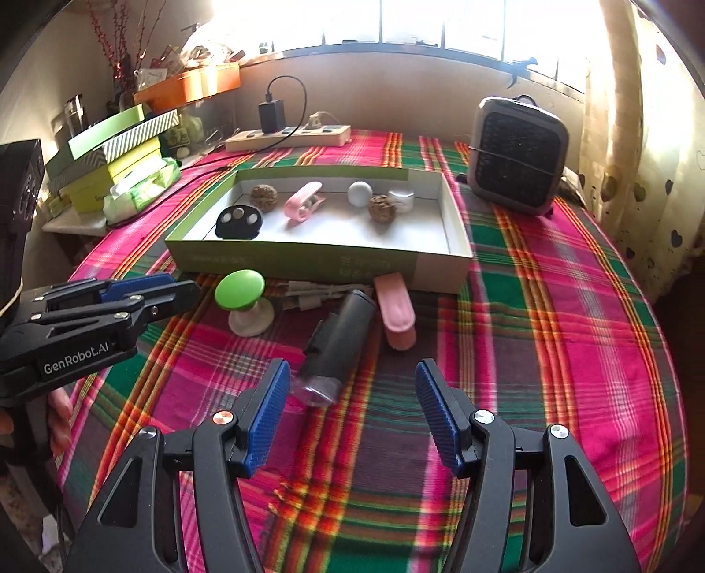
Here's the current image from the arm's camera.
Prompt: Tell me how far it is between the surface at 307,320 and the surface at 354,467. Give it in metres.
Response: Somewhere around 0.099 metres.

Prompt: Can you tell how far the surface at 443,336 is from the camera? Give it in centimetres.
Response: Estimated at 16.8 centimetres.

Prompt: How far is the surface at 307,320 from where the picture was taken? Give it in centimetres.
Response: It's about 17.9 centimetres away.

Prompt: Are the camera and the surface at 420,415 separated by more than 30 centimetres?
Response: no

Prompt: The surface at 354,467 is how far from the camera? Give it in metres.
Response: 0.116 metres.

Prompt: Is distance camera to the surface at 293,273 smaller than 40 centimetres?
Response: yes

